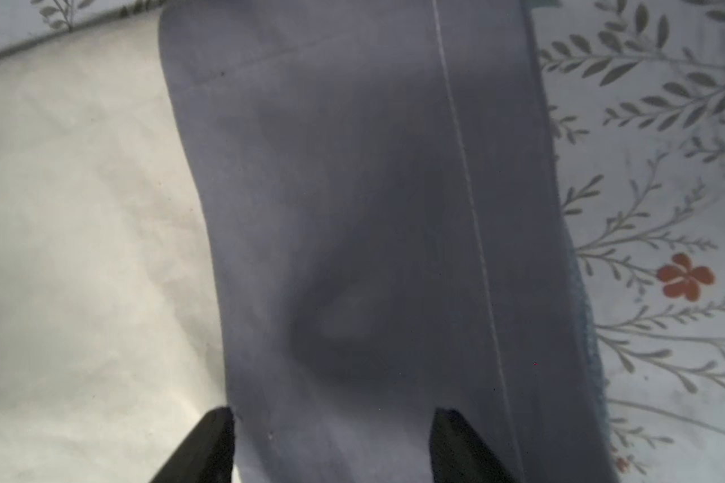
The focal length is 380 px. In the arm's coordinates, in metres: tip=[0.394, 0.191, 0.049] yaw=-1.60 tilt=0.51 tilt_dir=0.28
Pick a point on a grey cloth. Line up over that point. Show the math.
Grey cloth: at (354, 74)
Where the gripper would land: (361, 371)
Error right in the image: about 0.001 m
Error up in the image: about 0.086 m
Image right, in the arm's axes = (cos(yaw), sin(yaw)) = (cos(-1.60), sin(-1.60)) = (-0.029, -1.000)
Image up, in the arm's axes = (-sin(yaw), cos(yaw)) = (1.000, -0.029)
Move = error right * image right + error up * image up = 0.001 * (-0.029, -1.000) + 0.086 * (1.000, -0.029) = (0.086, -0.003) m
Goal = tip + move = (0.394, 0.191) + (0.086, -0.003) = (0.480, 0.188) m
Distance to move = sqrt(0.086^2 + (-0.003)^2) = 0.086 m
Lined up to begin with (within 0.02 m)? 0.086 >= 0.02, so no
